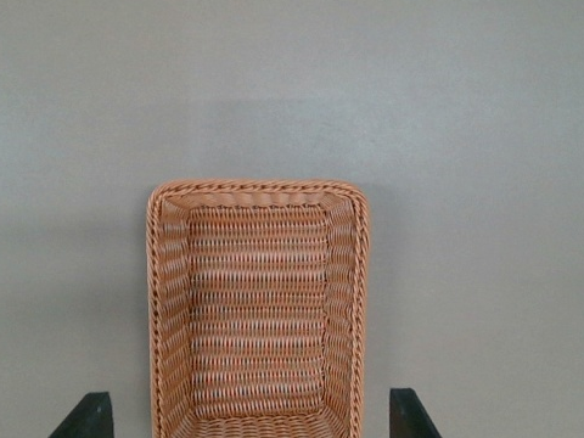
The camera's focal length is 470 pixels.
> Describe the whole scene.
A rectangular, tan-brown woven basket with a braided rim lies on a smooth grey surface and has nothing in it. The bottom of the basket runs out of the frame. Two dark gripper fingers show at the lower edge, one on each side of the basket.
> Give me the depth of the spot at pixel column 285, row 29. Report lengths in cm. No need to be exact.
56 centimetres
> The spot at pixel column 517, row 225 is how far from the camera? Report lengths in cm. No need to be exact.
59 centimetres
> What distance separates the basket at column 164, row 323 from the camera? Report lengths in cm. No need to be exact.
53 centimetres
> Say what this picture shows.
An empty brown woven basket sits on a plain grey surface, with two dark gripper tips at the bottom edge.
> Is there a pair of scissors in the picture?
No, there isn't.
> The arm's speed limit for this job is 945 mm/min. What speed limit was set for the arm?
The arm's speed limit is 945 mm/min.
